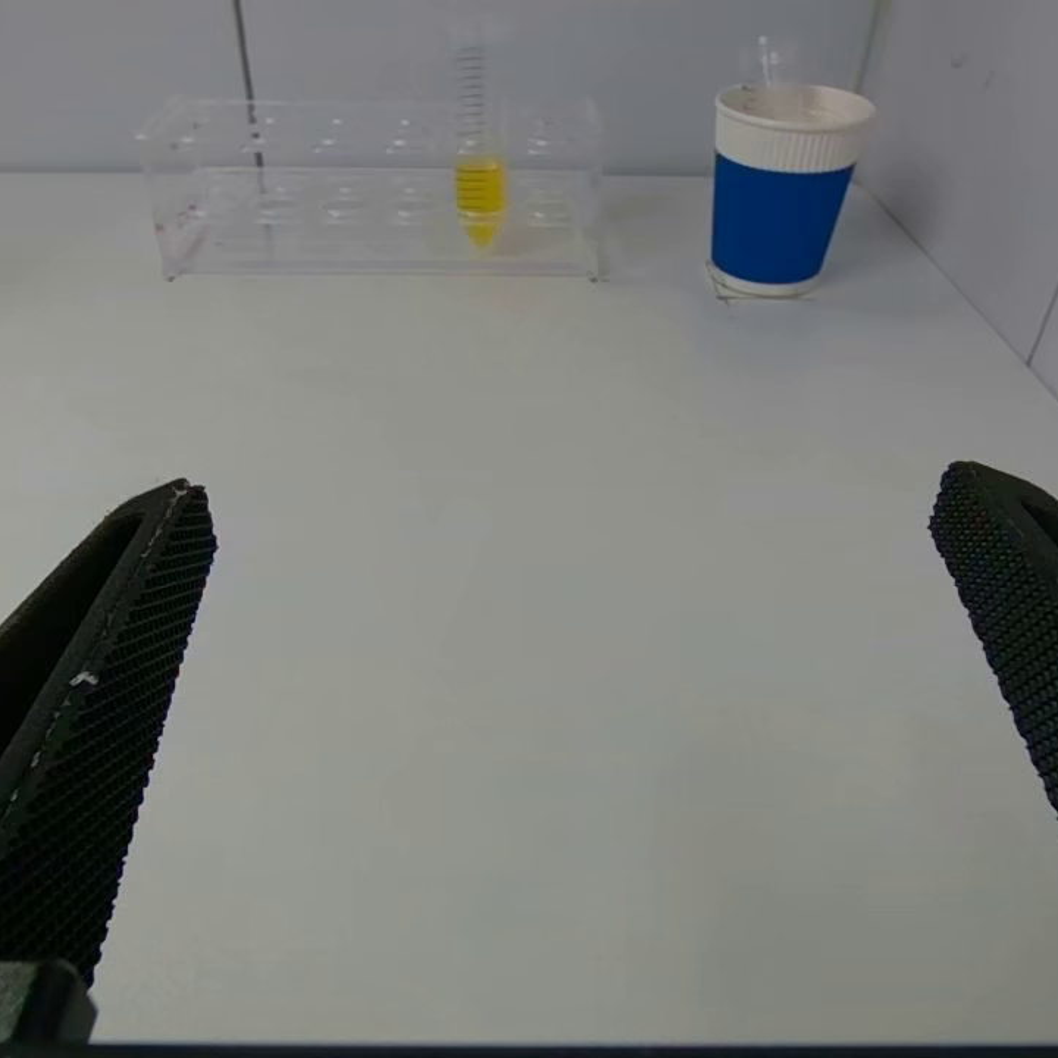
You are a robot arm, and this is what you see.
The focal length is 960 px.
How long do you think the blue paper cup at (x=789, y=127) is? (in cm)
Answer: 10.9
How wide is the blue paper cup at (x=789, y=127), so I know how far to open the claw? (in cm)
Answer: 6.2
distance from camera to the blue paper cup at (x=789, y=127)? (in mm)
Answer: 441
